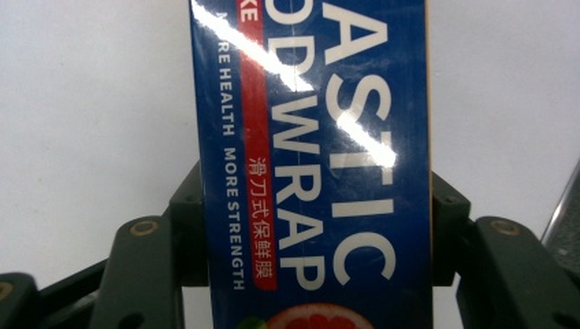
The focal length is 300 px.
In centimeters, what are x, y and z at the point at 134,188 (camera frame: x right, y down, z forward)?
(-5.9, 0.9, 11.4)

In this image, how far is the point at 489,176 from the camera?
0.12 metres

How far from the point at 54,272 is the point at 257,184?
0.10 metres

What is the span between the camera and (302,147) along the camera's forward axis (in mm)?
68

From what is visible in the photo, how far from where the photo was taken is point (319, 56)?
65 mm

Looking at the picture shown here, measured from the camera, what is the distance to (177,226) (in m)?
0.08

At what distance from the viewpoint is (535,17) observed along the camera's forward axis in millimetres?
113

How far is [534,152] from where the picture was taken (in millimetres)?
117

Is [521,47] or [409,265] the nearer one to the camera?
[409,265]

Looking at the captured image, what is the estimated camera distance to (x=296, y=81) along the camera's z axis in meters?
0.07

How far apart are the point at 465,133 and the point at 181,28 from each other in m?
0.12

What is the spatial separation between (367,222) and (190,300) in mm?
65

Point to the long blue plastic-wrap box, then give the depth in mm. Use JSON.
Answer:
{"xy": [311, 165], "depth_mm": 68}

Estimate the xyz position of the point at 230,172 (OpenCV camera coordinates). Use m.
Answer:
(-0.014, 0.002, 0.068)

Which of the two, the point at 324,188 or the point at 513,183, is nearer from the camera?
the point at 324,188

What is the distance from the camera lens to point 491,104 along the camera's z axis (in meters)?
0.12

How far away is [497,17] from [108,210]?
0.545 ft
